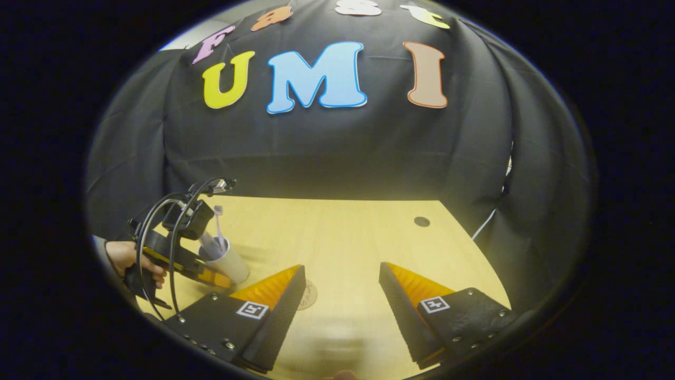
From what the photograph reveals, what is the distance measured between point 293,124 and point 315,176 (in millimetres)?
223

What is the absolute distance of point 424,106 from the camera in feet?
1.36

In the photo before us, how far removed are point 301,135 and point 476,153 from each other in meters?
0.62

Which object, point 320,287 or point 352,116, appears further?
point 352,116

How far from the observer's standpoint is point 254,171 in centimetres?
63.5

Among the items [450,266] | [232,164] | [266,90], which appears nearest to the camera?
[450,266]

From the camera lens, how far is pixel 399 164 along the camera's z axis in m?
0.54

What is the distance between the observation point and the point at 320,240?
1.392ft

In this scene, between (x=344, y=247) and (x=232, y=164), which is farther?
(x=232, y=164)

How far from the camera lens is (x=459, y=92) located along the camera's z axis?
354 millimetres

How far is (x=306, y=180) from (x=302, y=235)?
0.846 feet

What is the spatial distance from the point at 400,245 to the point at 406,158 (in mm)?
316

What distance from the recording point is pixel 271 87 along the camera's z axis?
1.481 feet

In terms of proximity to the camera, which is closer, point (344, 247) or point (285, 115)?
point (344, 247)

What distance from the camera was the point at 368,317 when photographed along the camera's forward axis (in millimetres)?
221

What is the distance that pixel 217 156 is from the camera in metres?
0.61

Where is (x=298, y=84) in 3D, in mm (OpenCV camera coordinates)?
(-132, -411, 435)

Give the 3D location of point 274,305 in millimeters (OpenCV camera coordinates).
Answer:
(-38, 74, 75)

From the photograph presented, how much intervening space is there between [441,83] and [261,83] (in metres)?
0.62

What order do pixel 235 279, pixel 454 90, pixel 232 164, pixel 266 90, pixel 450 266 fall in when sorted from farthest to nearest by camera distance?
pixel 232 164, pixel 266 90, pixel 454 90, pixel 450 266, pixel 235 279

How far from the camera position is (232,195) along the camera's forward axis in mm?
720

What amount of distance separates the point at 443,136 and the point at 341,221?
46.5 centimetres

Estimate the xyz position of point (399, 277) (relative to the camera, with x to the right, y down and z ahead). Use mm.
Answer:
(48, 72, 111)
